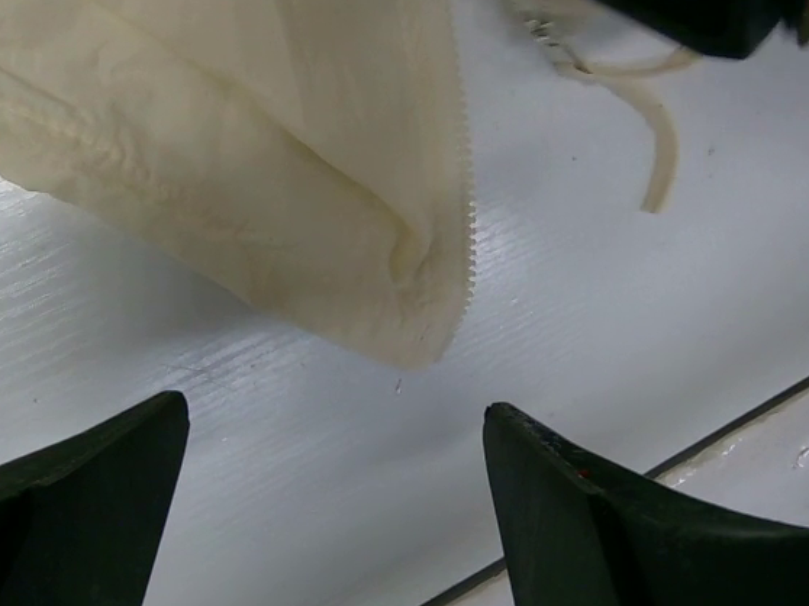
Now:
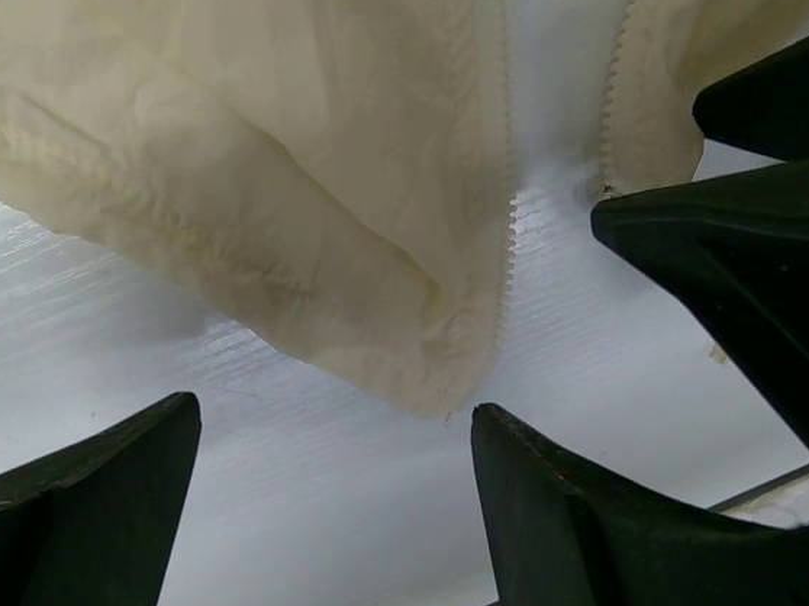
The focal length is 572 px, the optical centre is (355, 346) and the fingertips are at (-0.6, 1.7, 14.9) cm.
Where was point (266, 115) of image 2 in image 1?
[226, 67]
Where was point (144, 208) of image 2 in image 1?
[114, 164]
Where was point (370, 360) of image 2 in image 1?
[347, 308]
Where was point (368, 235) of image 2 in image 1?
[337, 181]
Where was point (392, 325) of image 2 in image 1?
[365, 274]
